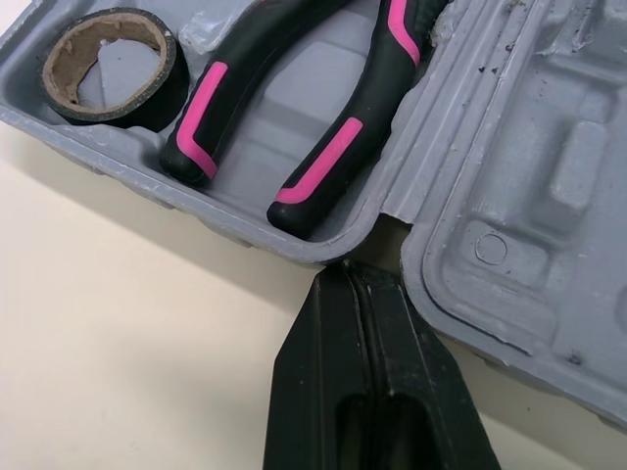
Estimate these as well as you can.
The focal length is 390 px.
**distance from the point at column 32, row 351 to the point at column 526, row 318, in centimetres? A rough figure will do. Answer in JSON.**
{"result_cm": 13}

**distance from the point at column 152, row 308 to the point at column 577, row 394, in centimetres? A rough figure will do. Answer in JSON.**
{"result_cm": 10}

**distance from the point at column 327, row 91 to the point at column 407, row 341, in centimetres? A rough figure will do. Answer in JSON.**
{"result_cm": 8}

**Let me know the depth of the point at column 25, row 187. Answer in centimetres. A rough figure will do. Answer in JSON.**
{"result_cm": 12}

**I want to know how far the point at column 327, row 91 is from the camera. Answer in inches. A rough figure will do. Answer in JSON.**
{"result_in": 4}

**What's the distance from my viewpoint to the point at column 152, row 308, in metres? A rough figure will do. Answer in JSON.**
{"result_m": 0.11}

